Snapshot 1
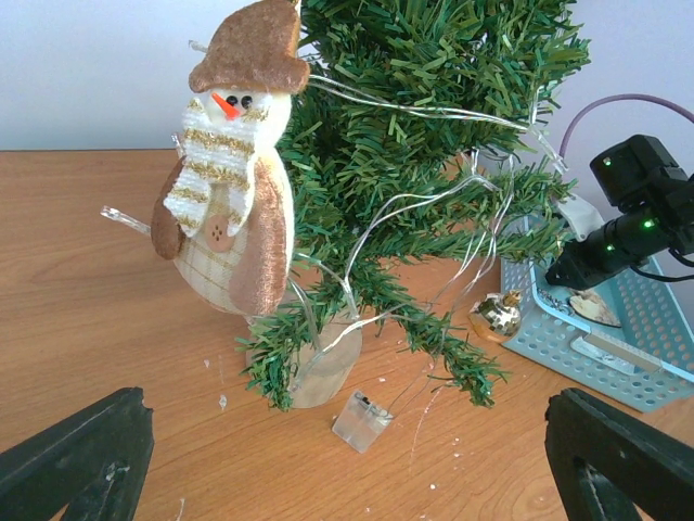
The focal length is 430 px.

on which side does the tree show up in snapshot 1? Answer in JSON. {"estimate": "right"}
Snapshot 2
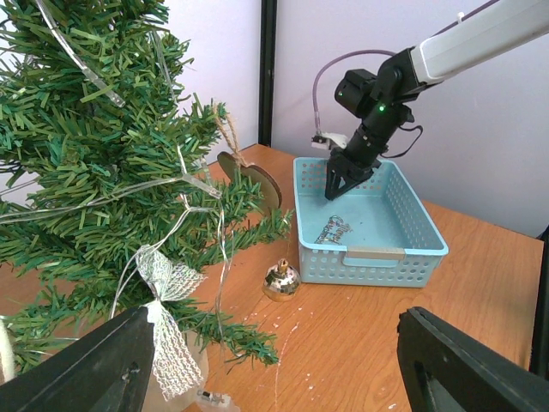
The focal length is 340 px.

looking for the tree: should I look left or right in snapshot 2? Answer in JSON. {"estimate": "left"}
